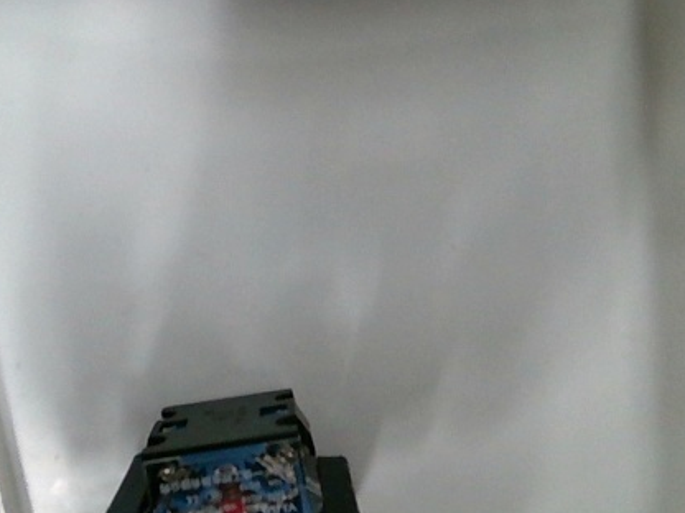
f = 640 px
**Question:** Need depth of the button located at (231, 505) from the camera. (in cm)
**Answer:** 13.2 cm

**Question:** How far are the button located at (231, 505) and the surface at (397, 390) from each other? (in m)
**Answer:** 0.063 m

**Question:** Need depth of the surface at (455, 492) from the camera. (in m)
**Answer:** 0.189 m

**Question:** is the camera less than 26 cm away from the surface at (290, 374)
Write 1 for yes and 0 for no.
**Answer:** 1

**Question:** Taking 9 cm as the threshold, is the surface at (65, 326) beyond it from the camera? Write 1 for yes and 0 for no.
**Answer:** 1

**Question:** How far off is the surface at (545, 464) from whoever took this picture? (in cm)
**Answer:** 19.1 cm

